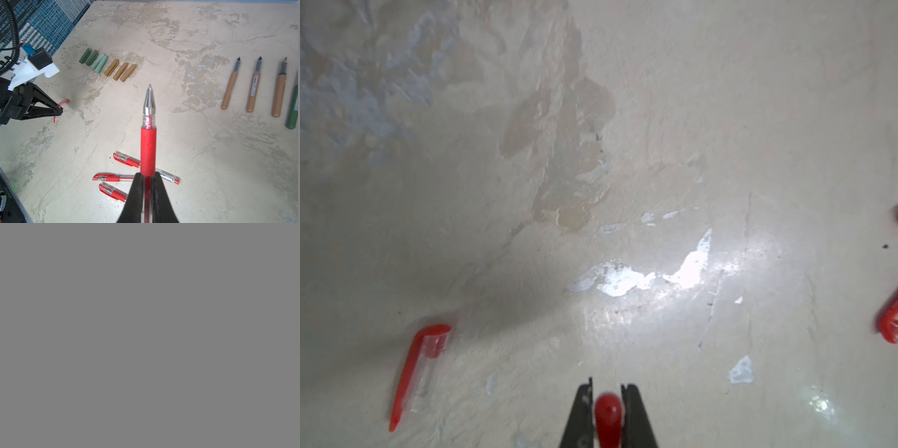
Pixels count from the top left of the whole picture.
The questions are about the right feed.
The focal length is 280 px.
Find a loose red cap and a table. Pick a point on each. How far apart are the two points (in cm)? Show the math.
Loose red cap: at (418, 373), depth ≈ 12.4 cm
Table: at (657, 129), depth ≈ 12.2 cm
Difference in the image plane ≈ 14.6 cm
Depth difference = 12.4 - 12.2 = 0.2 cm
Distance = √(difference in the image plane² + depth difference²) = √(14.6² + 0.2²) = 14.6 cm
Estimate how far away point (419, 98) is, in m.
0.103
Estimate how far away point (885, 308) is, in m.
0.172
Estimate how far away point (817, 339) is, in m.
0.167
